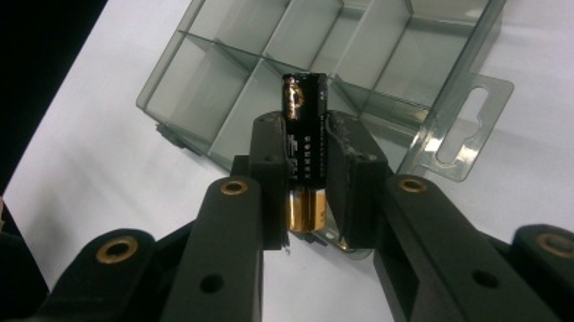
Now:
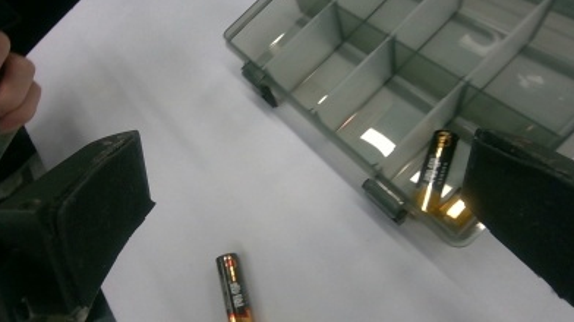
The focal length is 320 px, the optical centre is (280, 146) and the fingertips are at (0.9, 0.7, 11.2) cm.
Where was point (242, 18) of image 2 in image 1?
[149, 83]
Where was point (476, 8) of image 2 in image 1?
out of view
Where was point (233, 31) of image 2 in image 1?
[145, 98]
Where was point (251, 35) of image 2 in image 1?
[166, 94]
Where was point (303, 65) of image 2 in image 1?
[220, 106]
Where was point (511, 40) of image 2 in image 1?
[370, 19]
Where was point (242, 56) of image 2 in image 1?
[155, 119]
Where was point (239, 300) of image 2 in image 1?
out of view
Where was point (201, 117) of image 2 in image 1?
[148, 183]
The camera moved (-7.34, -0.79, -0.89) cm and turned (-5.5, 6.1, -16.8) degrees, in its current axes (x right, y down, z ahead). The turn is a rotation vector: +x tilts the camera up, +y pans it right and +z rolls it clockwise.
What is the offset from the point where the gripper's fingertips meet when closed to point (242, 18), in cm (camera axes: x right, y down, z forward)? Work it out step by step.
Match in image 1: (149, 83)
Lens distortion: small
With the camera's turn undone = (149, 83) rotated by (5.5, -6.1, 16.8) degrees = (134, 3)
Disparity in x = 134 - 242 = -108 px
Pixels from centre = 134 - 280 = -146 px
Depth = (focal length * move right - pixels from centre * move ahead) / disparity = (320 * (-7.34) - (-146) * (-0.89)) / (-108) = (-2348.8 - 129.94) / (-108) = -2478.74 / (-108) = 23.0 cm
Right of the camera = (x - centre x) * depth / focal length = (242 - 280) * 23.0 / 320 = -2.7 cm
Down from the camera = (y - centre y) * depth / focal length = (18 - 146) * 23.0 / 320 = -9.2 cm
From the fingertips = (right, down, depth) - fingertips = (-2.7, -9.2, 23.0) - (0.9, 0.7, 11.2) = (-3.6, -9.9, 11.8) cm
Between the fingers? no
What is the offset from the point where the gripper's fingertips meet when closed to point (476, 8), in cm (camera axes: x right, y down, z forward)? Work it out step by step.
Match in image 1: out of view, so can't triangulate
Depth by eye ~ 20.6 cm
Right of the camera ~ 12.8 cm
Down from the camera ~ -9.0 cm
From the fingertips = (right, down, depth) - fingertips = (12.8, -9.0, 20.6) - (0.9, 0.7, 11.2) = (11.9, -9.7, 9.4) cm
Between the fingers? no
